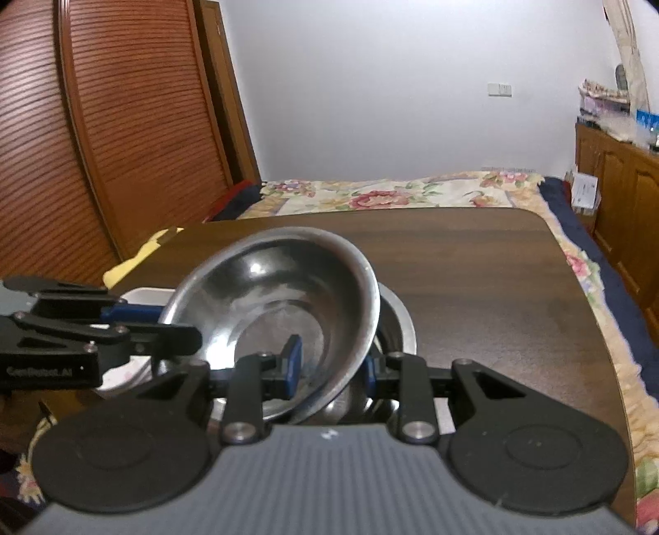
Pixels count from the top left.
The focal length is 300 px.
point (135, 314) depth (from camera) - 16cm
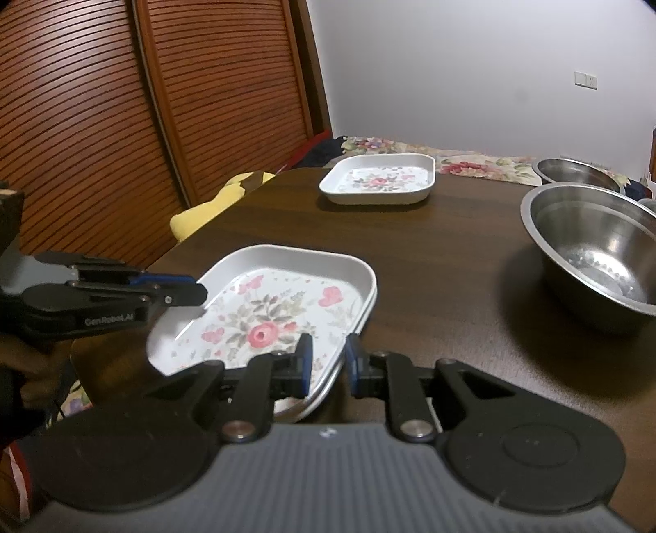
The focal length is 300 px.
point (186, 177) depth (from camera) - 84cm
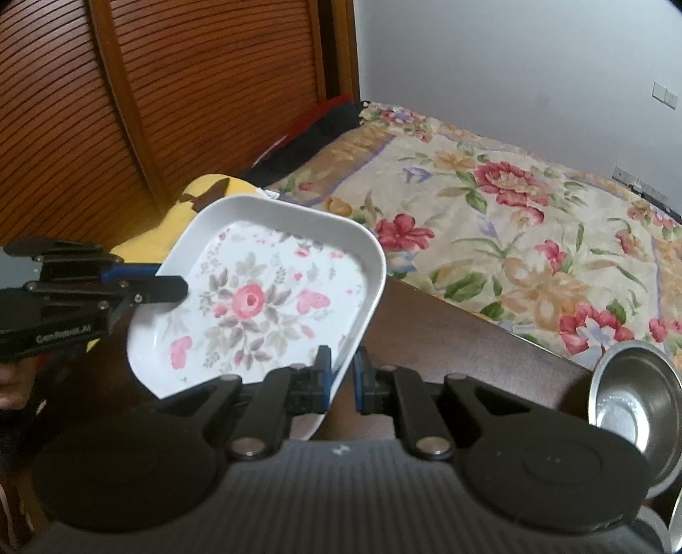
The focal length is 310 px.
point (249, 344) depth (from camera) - 17cm
